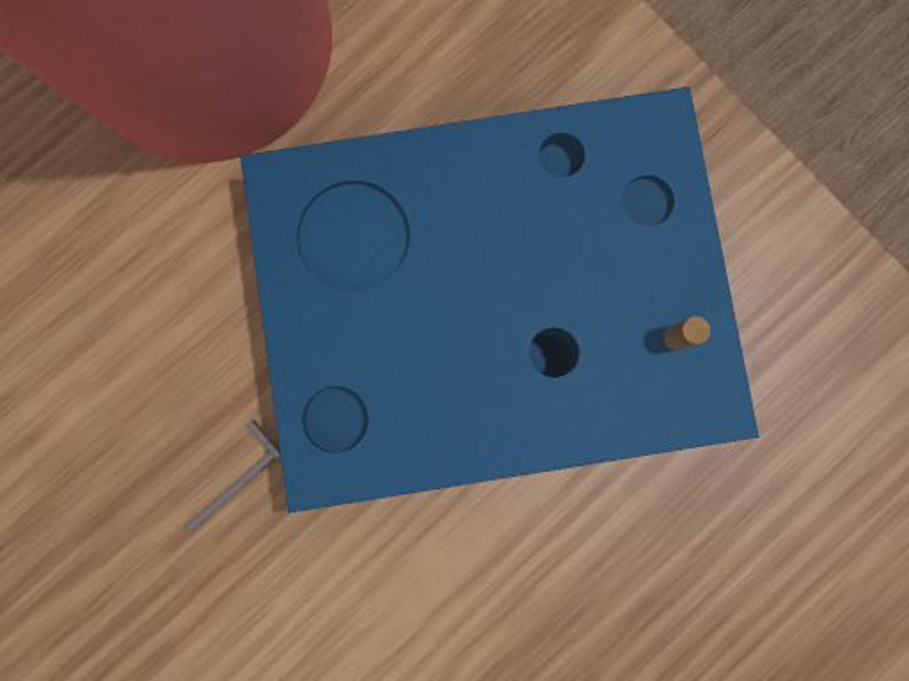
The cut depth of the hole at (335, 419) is 0.8 cm.
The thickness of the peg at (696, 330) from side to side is 1.0 cm.
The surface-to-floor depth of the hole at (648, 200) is 0.5 cm.
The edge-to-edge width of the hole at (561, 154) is 1.9 cm.
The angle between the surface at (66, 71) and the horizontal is 88 deg.
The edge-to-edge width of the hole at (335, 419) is 2.7 cm.
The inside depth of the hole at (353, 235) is 0.5 cm.
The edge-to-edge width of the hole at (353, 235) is 4.7 cm.
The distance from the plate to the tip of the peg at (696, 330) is 2.6 cm.
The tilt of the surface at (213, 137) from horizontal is 87 deg.
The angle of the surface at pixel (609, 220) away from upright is 90 deg.
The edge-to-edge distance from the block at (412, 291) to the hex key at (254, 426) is 0.6 cm.
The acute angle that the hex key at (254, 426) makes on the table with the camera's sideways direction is 42 deg.
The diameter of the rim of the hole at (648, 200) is 2.2 cm.
